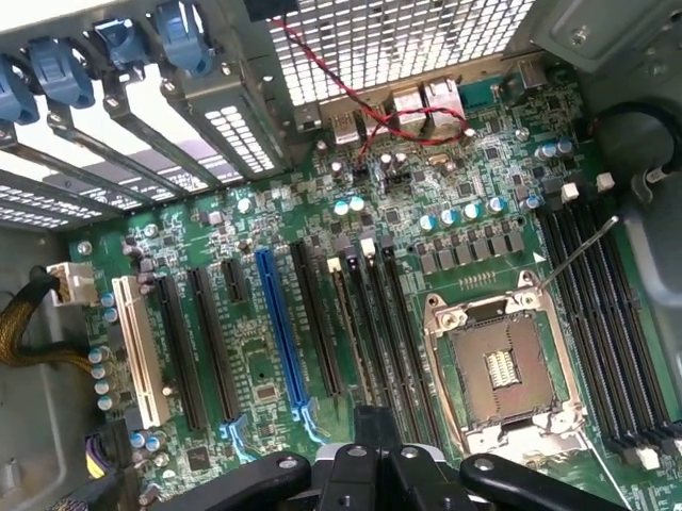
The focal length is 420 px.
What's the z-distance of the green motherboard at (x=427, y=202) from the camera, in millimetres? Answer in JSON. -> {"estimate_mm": 248}
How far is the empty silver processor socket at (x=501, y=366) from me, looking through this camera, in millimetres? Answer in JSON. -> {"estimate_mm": 240}
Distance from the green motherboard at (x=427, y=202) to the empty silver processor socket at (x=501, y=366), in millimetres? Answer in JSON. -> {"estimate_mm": 104}
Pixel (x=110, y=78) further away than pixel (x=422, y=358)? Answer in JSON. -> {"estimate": false}
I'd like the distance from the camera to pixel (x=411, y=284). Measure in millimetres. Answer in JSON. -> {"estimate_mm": 245}
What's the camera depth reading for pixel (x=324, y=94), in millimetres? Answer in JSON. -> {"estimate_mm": 210}
